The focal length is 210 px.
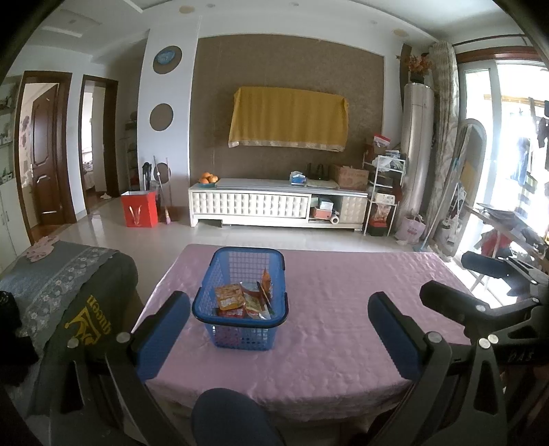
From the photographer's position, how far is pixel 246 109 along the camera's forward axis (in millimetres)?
1746

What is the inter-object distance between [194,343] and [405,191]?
217.0cm

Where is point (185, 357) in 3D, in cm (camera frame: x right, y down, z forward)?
(-19.6, 27.0, 35.6)

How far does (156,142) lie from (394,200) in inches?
99.09

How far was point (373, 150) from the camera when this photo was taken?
5.971 feet

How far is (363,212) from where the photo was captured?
1968mm

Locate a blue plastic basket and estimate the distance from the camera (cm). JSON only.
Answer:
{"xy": [209, 302], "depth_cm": 43.1}

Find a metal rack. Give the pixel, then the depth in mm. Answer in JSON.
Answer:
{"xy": [374, 185], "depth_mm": 1803}

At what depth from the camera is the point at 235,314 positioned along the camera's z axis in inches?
16.45

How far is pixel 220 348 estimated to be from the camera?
1.291ft

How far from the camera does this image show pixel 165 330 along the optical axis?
0.255 ft

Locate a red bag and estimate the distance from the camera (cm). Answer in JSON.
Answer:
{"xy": [139, 213], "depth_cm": 174.4}

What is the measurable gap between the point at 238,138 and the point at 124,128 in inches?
87.90

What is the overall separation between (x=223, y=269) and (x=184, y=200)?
73.60 inches

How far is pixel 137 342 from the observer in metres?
0.061

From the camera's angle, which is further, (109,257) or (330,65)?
(330,65)

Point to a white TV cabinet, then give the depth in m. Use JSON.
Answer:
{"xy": [274, 206], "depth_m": 1.899}

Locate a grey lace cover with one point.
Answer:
(61, 292)

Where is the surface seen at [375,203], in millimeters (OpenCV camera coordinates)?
(945, -256, 1865)

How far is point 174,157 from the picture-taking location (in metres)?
1.936

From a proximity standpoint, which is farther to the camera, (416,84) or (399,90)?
(399,90)

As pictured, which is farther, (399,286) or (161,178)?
(161,178)

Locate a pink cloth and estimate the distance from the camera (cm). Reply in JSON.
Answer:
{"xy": [343, 309], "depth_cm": 53.1}
